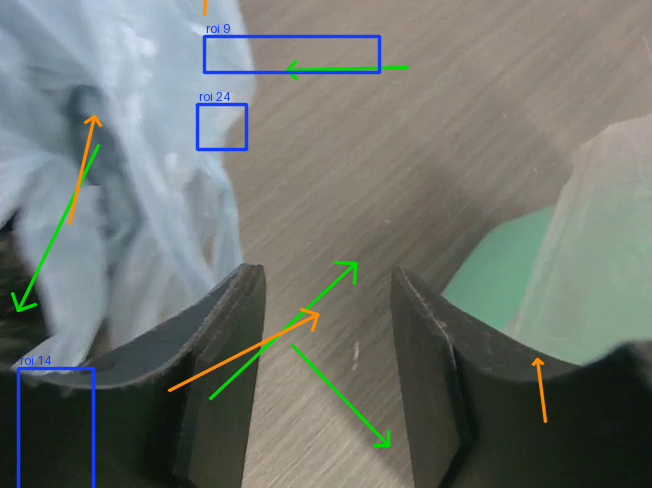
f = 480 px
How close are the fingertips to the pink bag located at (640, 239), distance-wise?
The gap from the gripper tips to the pink bag located at (640, 239) is around 130 mm.

